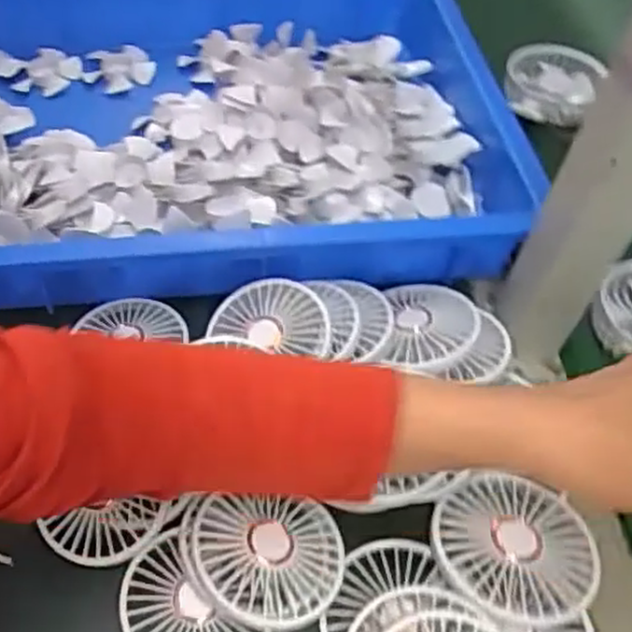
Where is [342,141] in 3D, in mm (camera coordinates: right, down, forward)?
(18, -140, 590)

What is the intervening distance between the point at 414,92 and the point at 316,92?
9.5 centimetres

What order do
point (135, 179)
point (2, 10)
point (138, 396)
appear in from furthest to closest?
1. point (2, 10)
2. point (135, 179)
3. point (138, 396)

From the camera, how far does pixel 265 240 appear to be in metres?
0.501

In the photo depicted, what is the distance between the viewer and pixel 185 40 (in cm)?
72.8

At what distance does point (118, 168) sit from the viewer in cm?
58.5

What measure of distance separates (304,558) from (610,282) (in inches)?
12.91

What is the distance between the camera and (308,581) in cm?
42.8

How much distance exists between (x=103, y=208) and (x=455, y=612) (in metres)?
0.364

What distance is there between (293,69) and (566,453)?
41.0cm

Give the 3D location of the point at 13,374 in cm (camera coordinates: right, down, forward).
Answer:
(-13.5, 2.7, 30.9)

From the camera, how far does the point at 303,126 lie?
616mm

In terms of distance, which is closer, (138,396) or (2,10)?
(138,396)

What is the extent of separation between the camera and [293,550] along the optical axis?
43.1 centimetres

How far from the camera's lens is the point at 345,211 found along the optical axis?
56.3 cm

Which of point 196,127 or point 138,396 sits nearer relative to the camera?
point 138,396

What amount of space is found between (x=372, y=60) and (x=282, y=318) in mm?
326

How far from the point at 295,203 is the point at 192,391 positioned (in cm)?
25.0

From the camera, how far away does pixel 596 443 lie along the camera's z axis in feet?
1.155

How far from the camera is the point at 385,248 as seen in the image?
52.7 cm

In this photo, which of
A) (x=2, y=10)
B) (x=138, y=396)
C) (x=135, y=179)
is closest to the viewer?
(x=138, y=396)

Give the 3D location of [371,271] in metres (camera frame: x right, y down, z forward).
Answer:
(0.037, -0.034, 0.555)

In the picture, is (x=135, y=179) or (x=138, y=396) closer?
(x=138, y=396)
